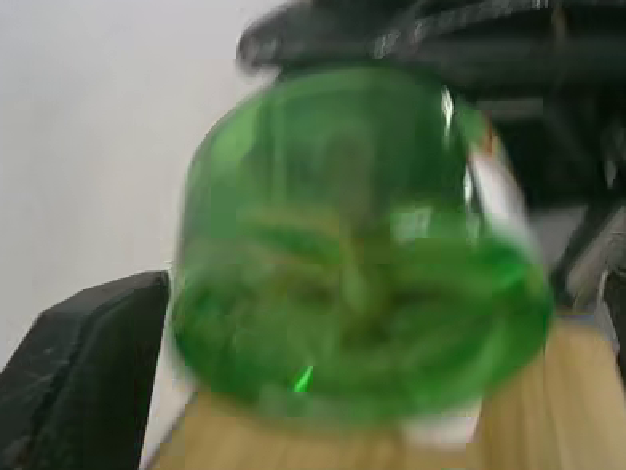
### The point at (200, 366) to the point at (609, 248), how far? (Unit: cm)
9.1 cm.

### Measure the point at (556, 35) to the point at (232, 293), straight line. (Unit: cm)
5.9 cm.

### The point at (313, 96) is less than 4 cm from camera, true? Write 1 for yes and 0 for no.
0

